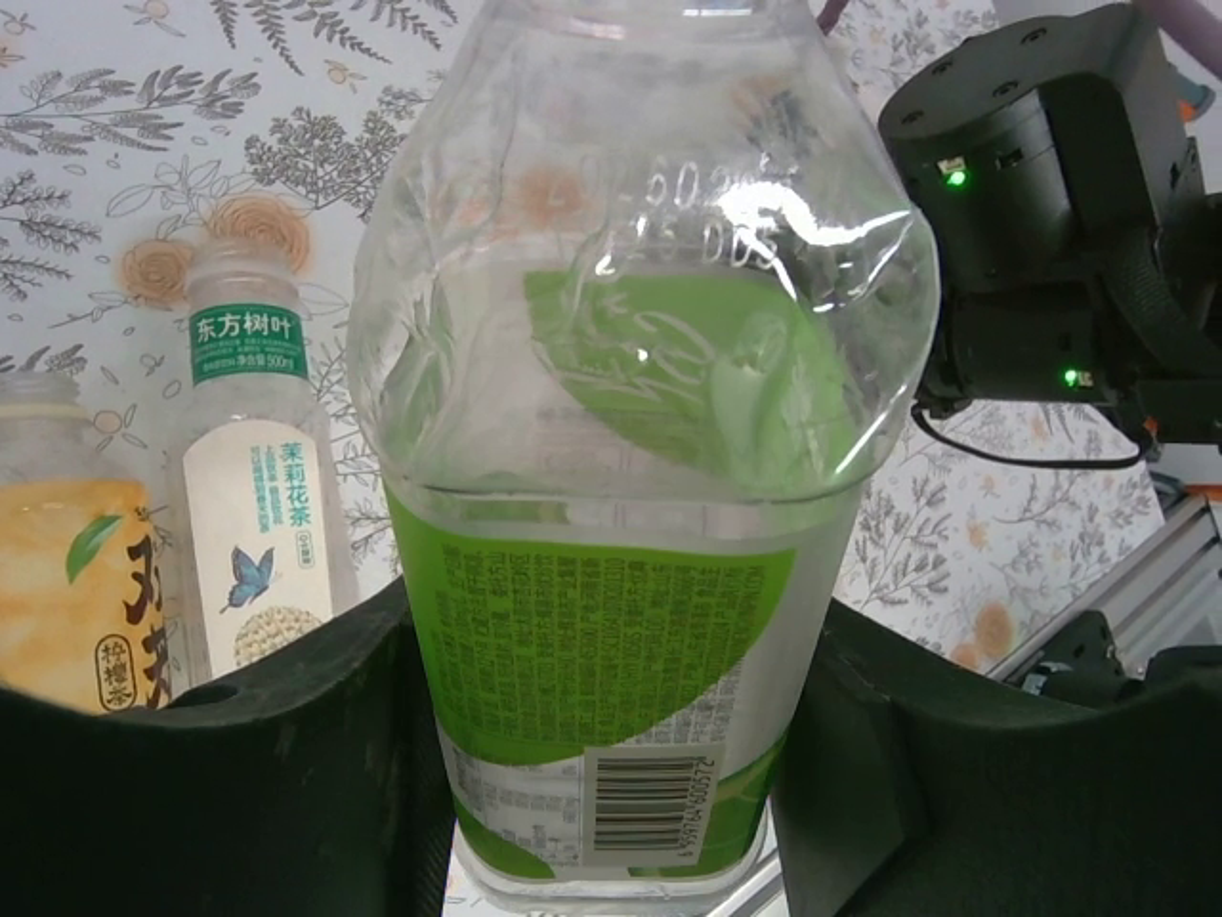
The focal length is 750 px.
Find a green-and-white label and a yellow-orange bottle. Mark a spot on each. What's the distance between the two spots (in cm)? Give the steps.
Green-and-white label: pixel (243, 335), depth ≈ 27.4 cm
Yellow-orange bottle: pixel (83, 625), depth ≈ 22.9 cm
Gap in the image plane ≈ 10.1 cm
Depth gap = 27.4 - 22.9 = 4.5 cm
Straight-line distance = sqrt(gap in the image plane^2 + depth gap^2) = sqrt(10.1^2 + 4.5^2) = 11.1 cm
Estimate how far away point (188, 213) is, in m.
0.311
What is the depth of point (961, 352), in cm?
27.2
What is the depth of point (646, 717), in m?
0.084
